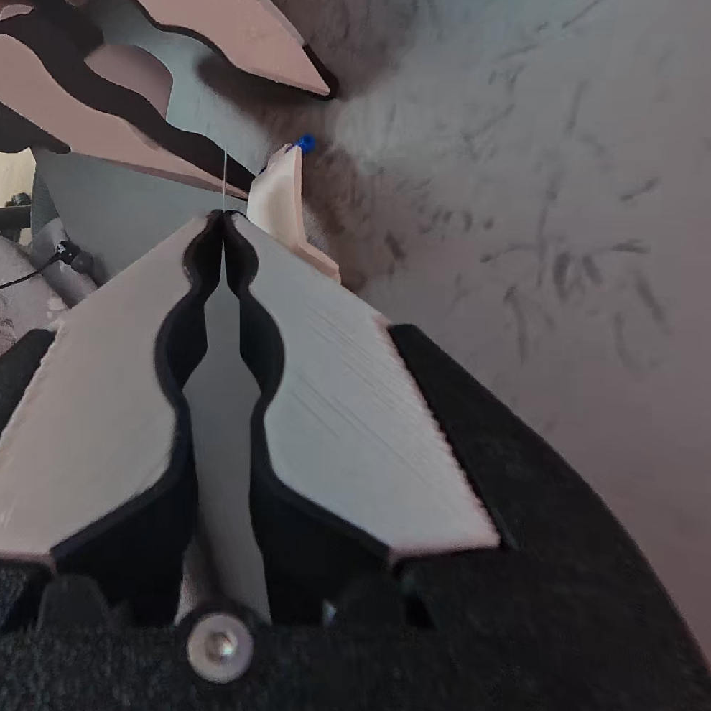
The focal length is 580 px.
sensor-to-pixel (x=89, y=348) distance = 85 mm
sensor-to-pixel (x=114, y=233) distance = 271 mm
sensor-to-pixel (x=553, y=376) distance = 140 mm
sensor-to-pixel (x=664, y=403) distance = 127 mm
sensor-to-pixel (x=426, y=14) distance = 136 mm
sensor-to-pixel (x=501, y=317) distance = 144 mm
